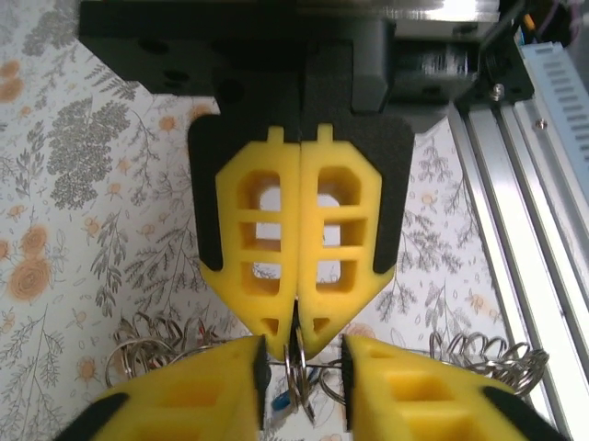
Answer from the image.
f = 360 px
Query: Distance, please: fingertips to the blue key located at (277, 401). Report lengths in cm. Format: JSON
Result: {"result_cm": 21.2}
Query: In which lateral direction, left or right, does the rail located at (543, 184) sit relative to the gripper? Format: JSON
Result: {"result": "right"}
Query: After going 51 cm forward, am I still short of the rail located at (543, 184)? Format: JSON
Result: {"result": false}
